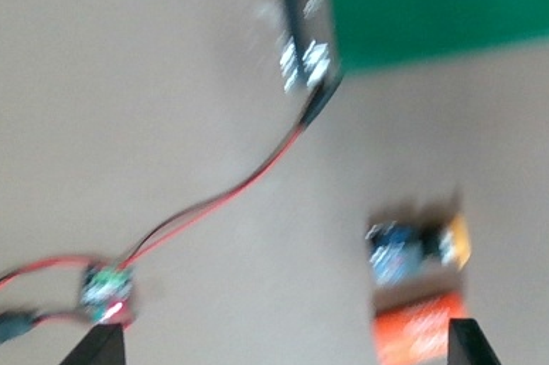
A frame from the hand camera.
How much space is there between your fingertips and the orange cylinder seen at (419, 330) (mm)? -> 338 mm.
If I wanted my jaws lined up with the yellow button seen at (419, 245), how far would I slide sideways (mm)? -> Right: 85 mm.
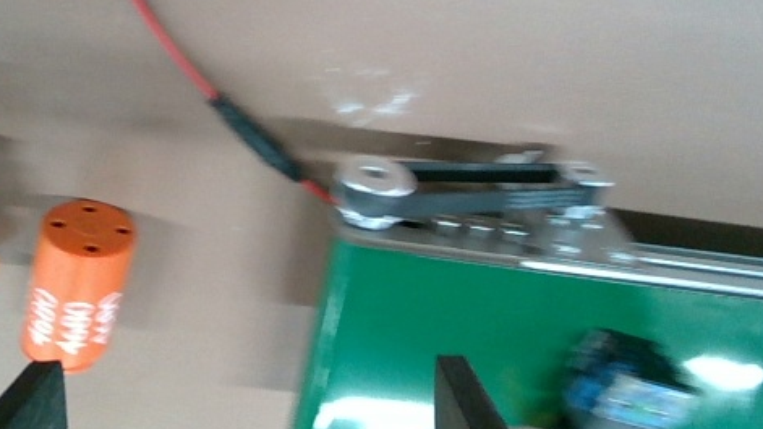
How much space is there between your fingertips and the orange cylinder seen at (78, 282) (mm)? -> 160 mm.
